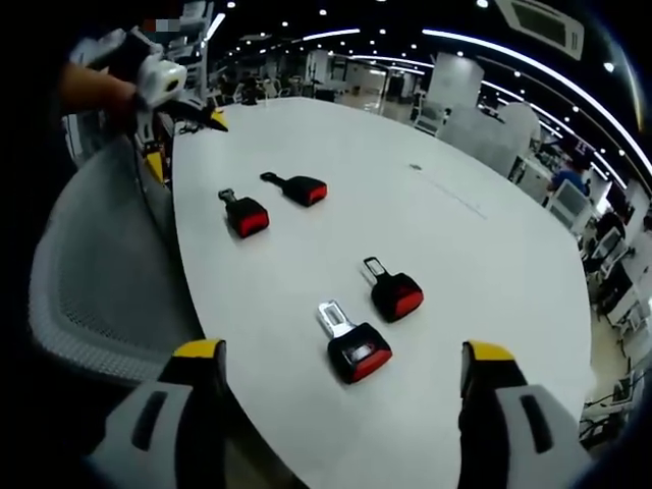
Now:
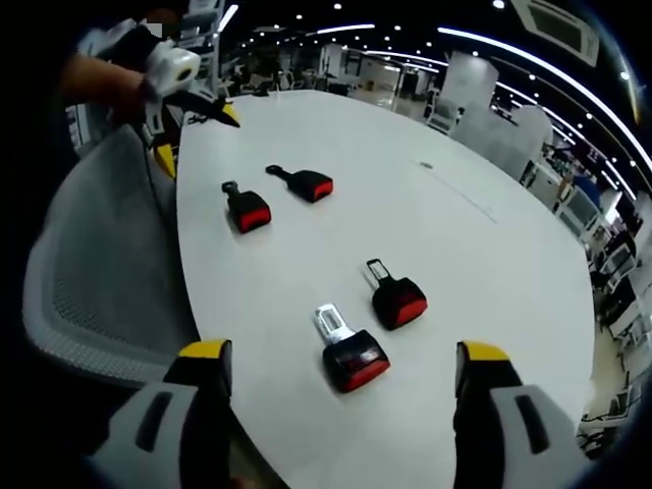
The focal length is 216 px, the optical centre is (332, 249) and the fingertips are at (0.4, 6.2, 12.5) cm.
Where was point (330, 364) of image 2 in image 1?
[335, 356]
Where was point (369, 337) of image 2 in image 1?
[371, 329]
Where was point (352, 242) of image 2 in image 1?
[348, 243]
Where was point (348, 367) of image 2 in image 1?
[353, 358]
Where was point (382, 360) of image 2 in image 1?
[385, 350]
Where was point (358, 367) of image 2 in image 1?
[361, 358]
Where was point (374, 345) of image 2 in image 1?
[376, 337]
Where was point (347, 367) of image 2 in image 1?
[351, 358]
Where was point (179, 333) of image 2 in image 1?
[183, 332]
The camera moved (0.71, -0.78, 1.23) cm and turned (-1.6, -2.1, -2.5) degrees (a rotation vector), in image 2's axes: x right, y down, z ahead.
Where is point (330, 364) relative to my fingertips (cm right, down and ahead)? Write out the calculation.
Same point in image 1: (335, 356)
Lens distortion: too large to triangulate
Depth by eye ≈ 17.2 cm
Right of the camera ≈ -0.2 cm
Down from the camera ≈ 10.2 cm
From the fingertips = (right, down, depth) − fingertips = (-0.2, 10.2, 17.2) − (0.4, 6.2, 12.5) = (-0.6, 4.0, 4.7) cm
Between the fingers? no
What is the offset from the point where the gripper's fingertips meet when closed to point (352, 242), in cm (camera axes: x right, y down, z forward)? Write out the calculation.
Same point in image 1: (348, 243)
Lens distortion: small
Without the rotation = (348, 243) rotated by (1.6, 2.1, 2.5) degrees = (356, 238)
Parallax in x = 356 − 352 = 4 px, too small to triangulate
Depth by eye ≈ 29.7 cm
Right of the camera = (x − centre x) × depth / focal length = (352 − 332) × 29.7 / 216 = 2.8 cm
Down from the camera = (y − centre y) × depth / focal length = (242 − 249) × 29.7 / 216 = -1.0 cm
From the fingertips = (right, down, depth) − fingertips = (2.8, -1.0, 29.7) − (0.4, 6.2, 12.5) = (2.4, -7.2, 17.2) cm
Between the fingers? no
